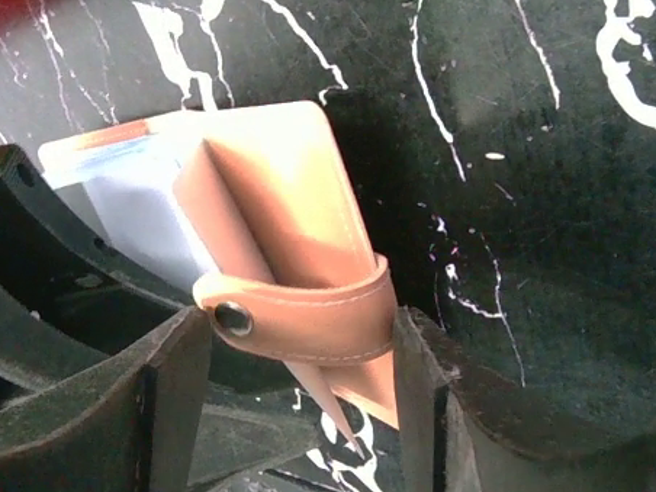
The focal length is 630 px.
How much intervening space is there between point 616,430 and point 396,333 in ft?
0.240

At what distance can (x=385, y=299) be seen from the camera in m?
0.142

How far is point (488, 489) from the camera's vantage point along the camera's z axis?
6.2 centimetres

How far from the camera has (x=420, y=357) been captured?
10.8 cm

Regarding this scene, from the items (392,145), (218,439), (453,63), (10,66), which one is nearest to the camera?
(453,63)

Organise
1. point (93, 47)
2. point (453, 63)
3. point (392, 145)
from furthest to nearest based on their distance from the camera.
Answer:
1. point (93, 47)
2. point (392, 145)
3. point (453, 63)

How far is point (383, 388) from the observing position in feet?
0.580

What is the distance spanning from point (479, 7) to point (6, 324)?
125 mm

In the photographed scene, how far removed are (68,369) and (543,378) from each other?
0.121 metres

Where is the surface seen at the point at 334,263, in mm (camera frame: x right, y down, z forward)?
(2, 4, 161)

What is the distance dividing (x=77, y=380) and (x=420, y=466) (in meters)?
0.055

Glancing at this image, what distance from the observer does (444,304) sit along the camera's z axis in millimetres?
176

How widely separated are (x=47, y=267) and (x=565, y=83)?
5.88 inches

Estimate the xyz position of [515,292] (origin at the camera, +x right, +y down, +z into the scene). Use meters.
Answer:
(0.048, 0.012, 0.159)

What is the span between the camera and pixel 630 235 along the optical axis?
13.5cm

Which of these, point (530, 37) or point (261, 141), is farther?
point (261, 141)

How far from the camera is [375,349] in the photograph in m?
0.144

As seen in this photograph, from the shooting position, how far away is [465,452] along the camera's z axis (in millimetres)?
72

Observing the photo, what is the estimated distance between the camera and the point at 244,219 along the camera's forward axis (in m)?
0.175

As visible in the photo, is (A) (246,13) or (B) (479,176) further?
(A) (246,13)

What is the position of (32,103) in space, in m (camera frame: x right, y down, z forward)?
(-0.123, -0.059, 0.262)

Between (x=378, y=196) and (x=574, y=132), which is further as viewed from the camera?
(x=378, y=196)

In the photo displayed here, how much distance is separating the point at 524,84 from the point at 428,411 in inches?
3.03
